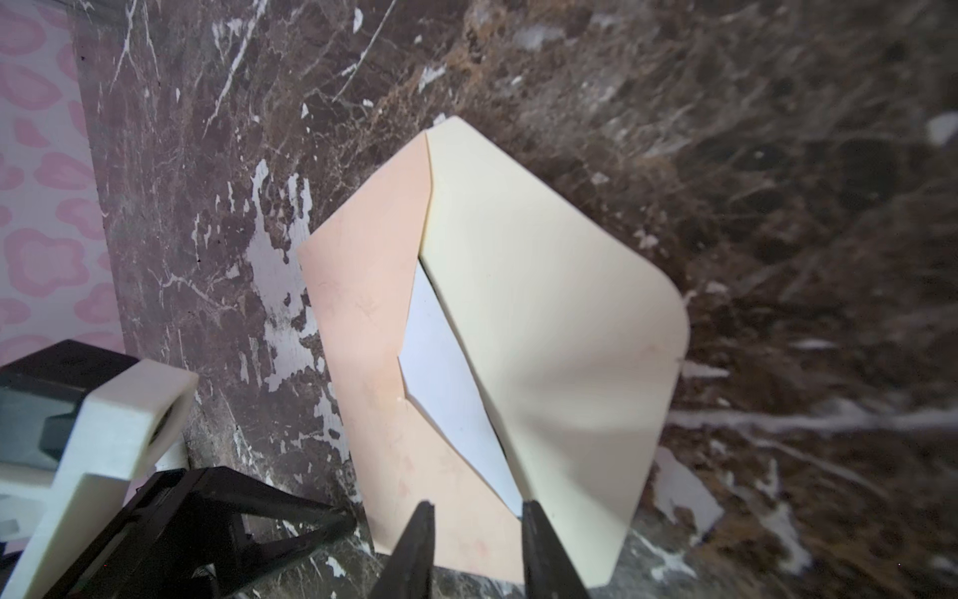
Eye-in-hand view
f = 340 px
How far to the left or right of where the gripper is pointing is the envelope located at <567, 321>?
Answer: right 30 millimeters
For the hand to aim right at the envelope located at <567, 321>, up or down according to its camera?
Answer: up
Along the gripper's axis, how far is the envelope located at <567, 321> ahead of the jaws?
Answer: around 30 millimeters
